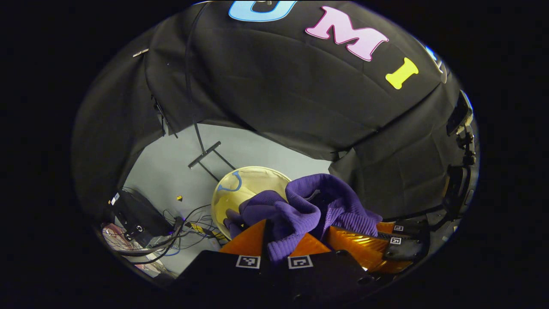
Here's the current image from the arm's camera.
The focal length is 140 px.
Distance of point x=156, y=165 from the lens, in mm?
671
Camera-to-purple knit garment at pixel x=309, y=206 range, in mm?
126
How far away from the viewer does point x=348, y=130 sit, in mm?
573
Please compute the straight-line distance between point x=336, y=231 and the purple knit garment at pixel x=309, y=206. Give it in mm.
41
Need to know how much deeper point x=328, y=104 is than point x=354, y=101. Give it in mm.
68
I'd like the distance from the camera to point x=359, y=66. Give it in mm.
294
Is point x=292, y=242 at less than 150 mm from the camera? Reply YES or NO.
YES
